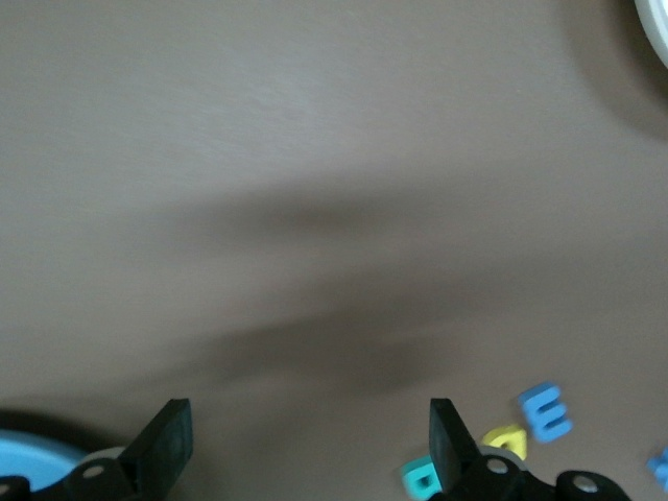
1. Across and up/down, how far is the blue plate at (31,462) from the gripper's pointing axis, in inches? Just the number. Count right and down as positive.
[-6, 2]
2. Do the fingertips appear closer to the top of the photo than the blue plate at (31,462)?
yes
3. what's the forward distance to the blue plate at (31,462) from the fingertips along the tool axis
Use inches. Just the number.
2
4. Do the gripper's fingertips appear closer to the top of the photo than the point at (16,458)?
yes
